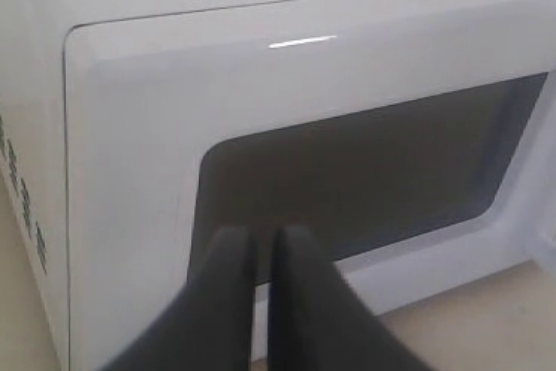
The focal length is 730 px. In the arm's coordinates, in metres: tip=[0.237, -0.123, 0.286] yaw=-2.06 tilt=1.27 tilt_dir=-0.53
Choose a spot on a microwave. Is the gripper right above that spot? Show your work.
Microwave: pixel (390, 35)
Going straight down, the gripper lands: below the picture
Error right in the picture: about 0.058 m
Error up in the picture: about 0.201 m
Picture right, in the arm's axes = (cos(yaw), sin(yaw)) = (cos(-2.06), sin(-2.06)) = (-0.470, -0.883)
Picture up, in the arm's axes = (-sin(yaw), cos(yaw)) = (0.883, -0.470)
Move = error right * picture right + error up * picture up = 0.058 * (-0.470, -0.883) + 0.201 * (0.883, -0.470) = (0.150, -0.146) m
Target = tip + move = (0.237, -0.123) + (0.150, -0.146) = (0.387, -0.269) m
Length of the move = sqrt(0.150^2 + (-0.146)^2) = 0.209 m
Lined up (within 0.02 m)? 0.209 >= 0.02, so no
